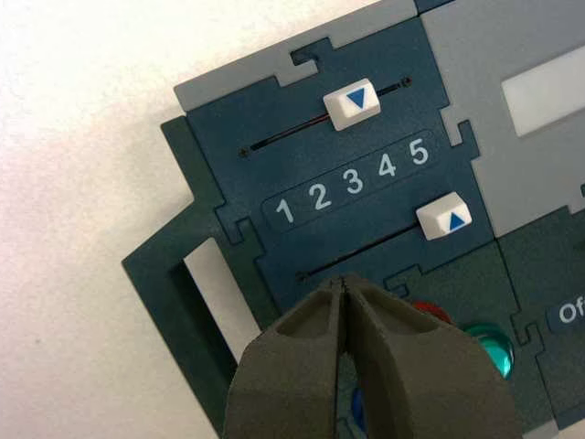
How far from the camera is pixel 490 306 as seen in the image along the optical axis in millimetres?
173

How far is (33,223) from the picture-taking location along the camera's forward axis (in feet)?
0.773

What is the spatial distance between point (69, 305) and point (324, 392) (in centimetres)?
22.4

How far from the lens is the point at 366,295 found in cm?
11.2

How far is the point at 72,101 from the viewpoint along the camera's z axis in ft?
0.747

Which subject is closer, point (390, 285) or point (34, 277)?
point (390, 285)

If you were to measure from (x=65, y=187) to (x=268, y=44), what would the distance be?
0.469 ft

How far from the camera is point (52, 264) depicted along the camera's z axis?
9.44 inches

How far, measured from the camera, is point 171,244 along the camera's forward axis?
15.8cm

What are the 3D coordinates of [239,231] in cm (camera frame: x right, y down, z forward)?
(-2.1, 0.5, 15.9)

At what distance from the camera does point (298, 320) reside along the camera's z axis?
9.7 cm

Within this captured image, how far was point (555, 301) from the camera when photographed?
0.576 feet

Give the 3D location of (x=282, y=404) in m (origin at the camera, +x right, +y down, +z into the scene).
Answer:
(-0.002, 0.033, 0.070)

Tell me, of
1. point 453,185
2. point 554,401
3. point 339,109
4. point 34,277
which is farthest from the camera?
point 34,277

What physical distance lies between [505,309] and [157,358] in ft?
0.669

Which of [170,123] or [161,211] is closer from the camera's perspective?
[170,123]

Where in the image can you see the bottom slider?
(444,217)

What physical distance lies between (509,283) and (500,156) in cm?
5.7
